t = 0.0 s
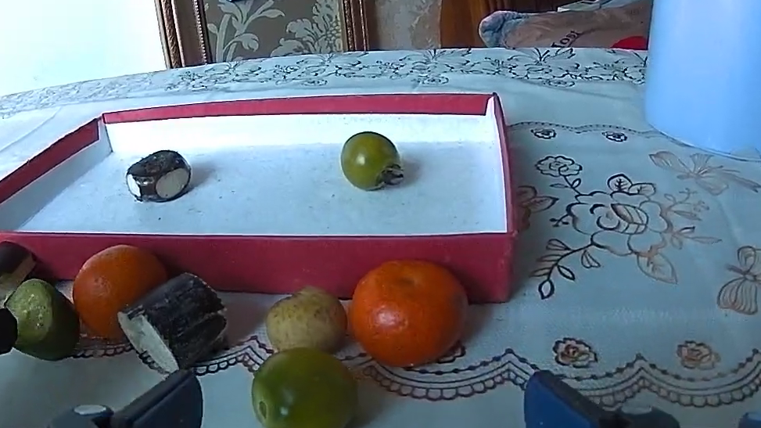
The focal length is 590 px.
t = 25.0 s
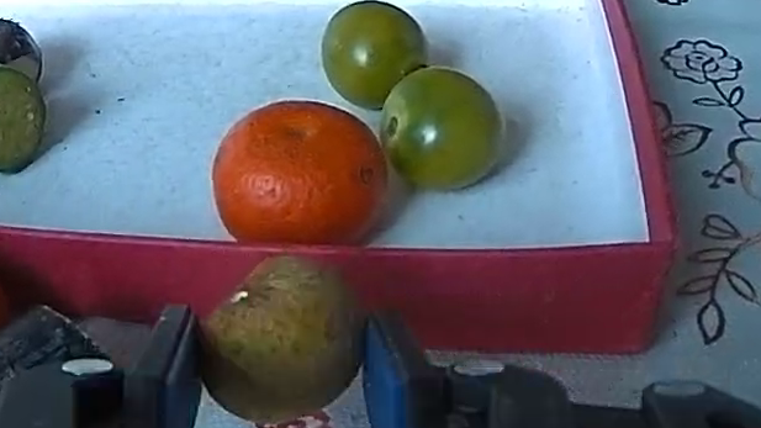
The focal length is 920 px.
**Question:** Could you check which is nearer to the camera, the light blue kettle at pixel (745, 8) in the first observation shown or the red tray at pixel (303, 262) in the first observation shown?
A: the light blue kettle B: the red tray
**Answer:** B

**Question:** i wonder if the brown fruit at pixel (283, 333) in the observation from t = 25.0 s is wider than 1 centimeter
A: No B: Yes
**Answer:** B

